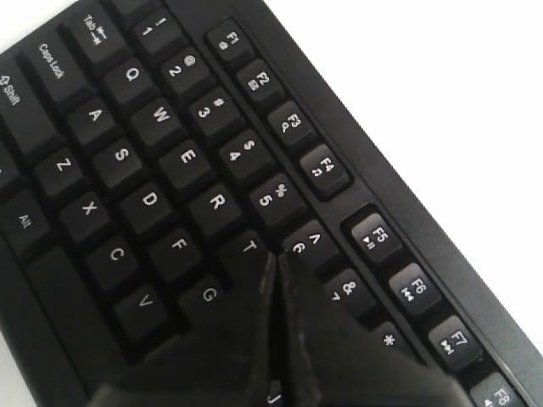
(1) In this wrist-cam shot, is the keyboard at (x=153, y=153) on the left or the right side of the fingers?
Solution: left
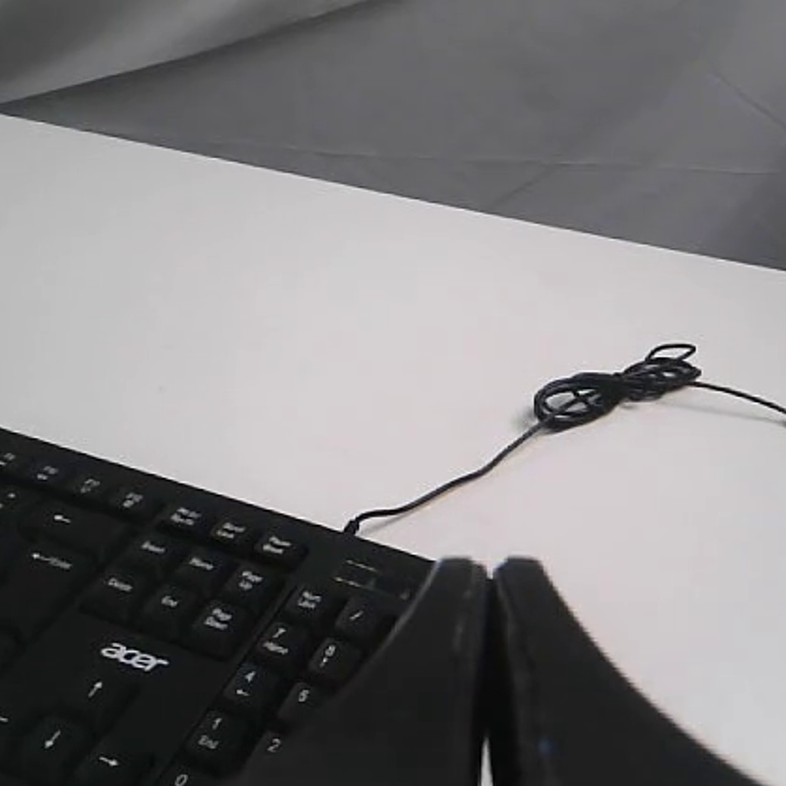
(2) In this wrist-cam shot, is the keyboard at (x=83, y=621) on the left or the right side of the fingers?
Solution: left
